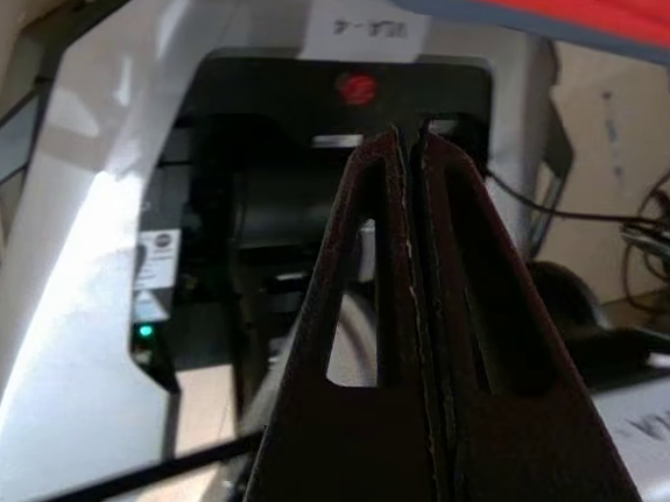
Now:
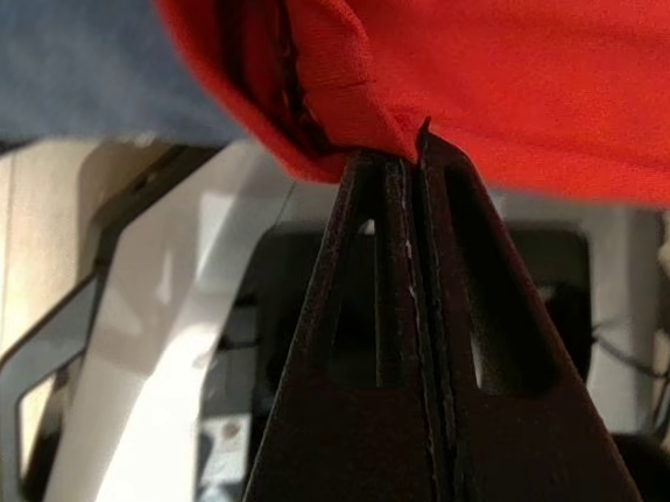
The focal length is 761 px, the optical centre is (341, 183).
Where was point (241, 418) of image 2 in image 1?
[172, 232]
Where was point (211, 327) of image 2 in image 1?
[151, 148]
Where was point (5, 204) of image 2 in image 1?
out of view
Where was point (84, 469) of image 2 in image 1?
[29, 274]
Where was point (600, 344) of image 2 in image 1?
[494, 170]
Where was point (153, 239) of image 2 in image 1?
[96, 59]
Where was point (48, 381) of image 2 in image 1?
out of view
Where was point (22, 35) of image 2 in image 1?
out of view
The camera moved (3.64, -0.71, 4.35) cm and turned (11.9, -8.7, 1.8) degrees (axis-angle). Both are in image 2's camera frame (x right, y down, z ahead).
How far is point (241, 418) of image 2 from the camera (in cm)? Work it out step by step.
In image 1: (172, 232)
Lens distortion: small
With the camera's turn undone = (172, 232) rotated by (-11.9, 8.7, -1.8) degrees = (291, 396)
Disparity in x = 291 - 241 = 50 px
Pixels from centre = 291 - 341 = -50 px
Depth = (focal length * move right - pixels from centre * move ahead) / disparity = (761 * 3.64 - (-50) * 4.35) / 50 = (2770.04 - (-217.5)) / 50 = 2987.54 / 50 = 59.8 cm
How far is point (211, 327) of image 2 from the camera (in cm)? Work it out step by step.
In image 1: (151, 148)
Lens distortion: small
With the camera's turn undone = (151, 148) rotated by (-11.9, 8.7, -1.8) degrees = (270, 310)
Disparity in x = 270 - 211 = 59 px
Pixels from centre = 270 - 341 = -71 px
Depth = (focal length * move right - pixels from centre * move ahead) / disparity = (761 * 3.64 - (-71) * 4.35) / 59 = (2770.04 - (-308.85)) / 59 = 3078.89 / 59 = 52.2 cm
